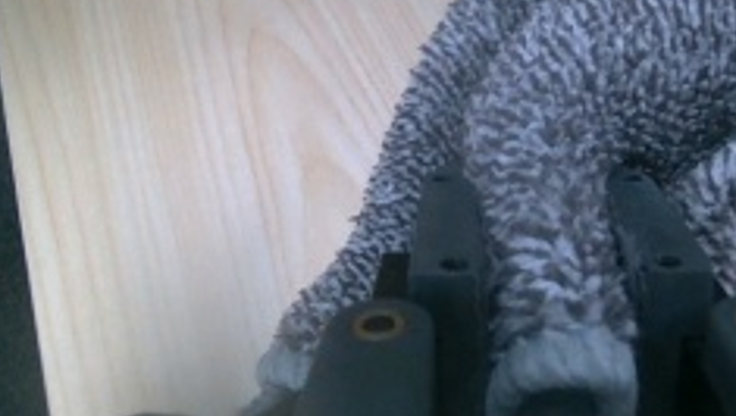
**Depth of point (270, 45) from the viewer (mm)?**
178 millimeters

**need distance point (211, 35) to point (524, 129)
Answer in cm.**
11.7 centimeters

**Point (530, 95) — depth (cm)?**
9.5 centimeters

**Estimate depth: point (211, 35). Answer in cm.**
18.6 centimeters

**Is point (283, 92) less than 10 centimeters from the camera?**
no

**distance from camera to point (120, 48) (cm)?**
19.6 centimeters

